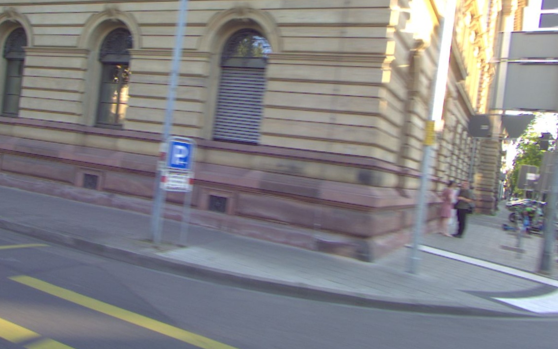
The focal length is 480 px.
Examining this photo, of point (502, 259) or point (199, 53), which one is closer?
point (199, 53)

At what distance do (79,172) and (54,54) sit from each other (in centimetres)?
308

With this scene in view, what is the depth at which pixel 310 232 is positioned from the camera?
938 centimetres

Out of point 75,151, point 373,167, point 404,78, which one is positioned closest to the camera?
point 373,167

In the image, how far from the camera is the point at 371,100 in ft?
30.3

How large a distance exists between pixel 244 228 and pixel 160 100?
11.4 ft

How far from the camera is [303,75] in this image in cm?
965

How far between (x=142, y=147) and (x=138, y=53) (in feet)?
6.92

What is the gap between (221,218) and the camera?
996 cm

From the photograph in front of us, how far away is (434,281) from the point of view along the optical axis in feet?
27.5

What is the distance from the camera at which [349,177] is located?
9.28 m

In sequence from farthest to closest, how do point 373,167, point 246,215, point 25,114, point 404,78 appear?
point 25,114, point 404,78, point 246,215, point 373,167

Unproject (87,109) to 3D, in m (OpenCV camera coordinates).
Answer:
(-4.85, -1.58, 11.77)

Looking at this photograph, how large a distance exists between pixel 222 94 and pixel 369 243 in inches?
176

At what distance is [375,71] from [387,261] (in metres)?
3.40

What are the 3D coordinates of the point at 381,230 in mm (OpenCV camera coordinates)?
(1894, 1015, 9398)

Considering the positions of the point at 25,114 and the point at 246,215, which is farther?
the point at 25,114

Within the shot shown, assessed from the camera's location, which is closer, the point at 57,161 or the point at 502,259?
the point at 57,161

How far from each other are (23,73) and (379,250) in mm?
10515

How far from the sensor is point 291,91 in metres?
9.75

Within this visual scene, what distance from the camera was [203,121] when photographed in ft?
34.2

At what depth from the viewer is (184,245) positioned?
7846mm

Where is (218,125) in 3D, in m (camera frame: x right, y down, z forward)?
(-1.38, -1.06, 10.79)
